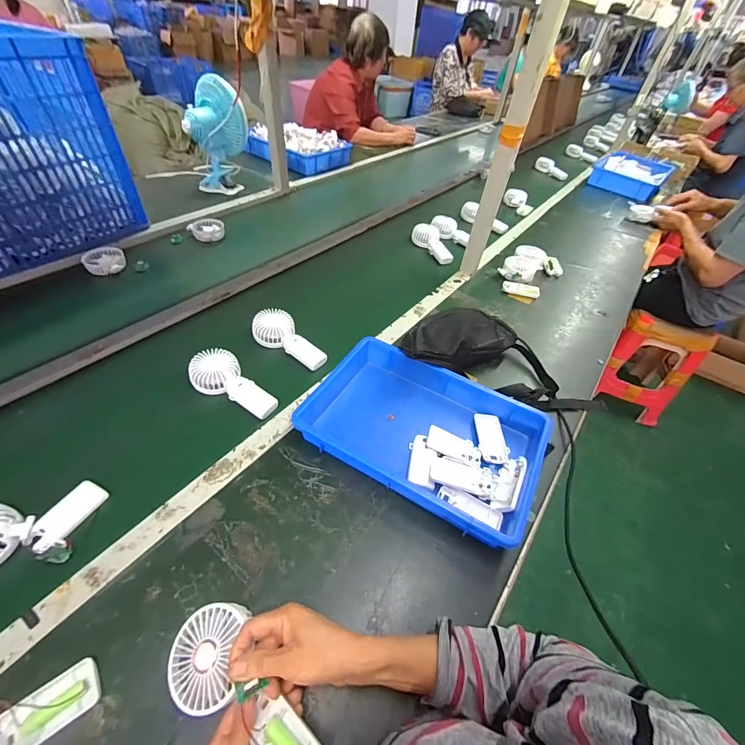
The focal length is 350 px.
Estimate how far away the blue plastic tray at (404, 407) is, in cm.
58.2
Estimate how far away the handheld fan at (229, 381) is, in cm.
63.9
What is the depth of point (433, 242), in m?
1.061
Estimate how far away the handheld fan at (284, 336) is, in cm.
73.4
